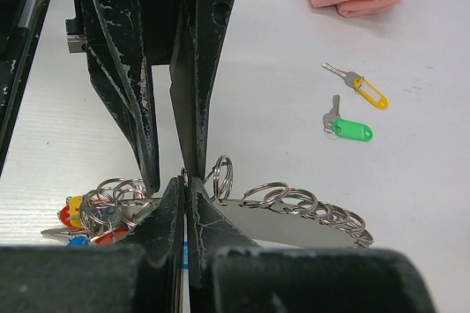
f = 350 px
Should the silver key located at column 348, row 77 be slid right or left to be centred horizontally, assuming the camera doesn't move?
left
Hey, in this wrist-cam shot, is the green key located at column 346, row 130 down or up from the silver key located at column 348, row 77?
down
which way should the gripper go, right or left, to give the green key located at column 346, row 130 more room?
left
